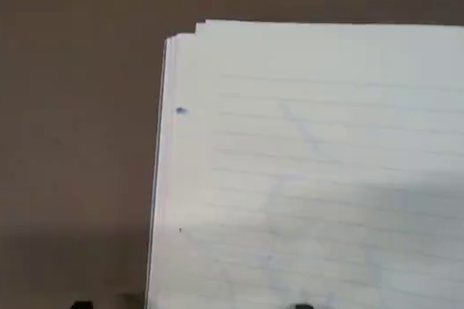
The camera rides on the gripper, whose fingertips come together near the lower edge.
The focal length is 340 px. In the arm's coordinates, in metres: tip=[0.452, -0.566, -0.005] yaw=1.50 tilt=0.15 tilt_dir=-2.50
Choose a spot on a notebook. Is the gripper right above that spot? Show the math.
Notebook: at (323, 160)
Where the gripper would land: (195, 308)
Offset right in the picture ≈ 0.055 m
Offset up in the picture ≈ 0.066 m
Picture right, in the arm's axes = (cos(yaw), sin(yaw)) = (cos(1.50), sin(1.50)) = (0.071, 0.997)
Picture up, in the arm's axes = (-sin(yaw), cos(yaw)) = (-0.997, 0.071)
Move = offset right × picture right + offset up × picture up = 0.055 × (0.071, 0.997) + 0.066 × (-0.997, 0.071) = (-0.062, 0.060) m
New position = tip + move = (0.452, -0.566) + (-0.062, 0.060) = (0.390, -0.506) m
Distance to move = √((-0.062)² + 0.060²) = 0.086 m
Lined up (within 0.02 m)? 0.086 ≥ 0.02, so no
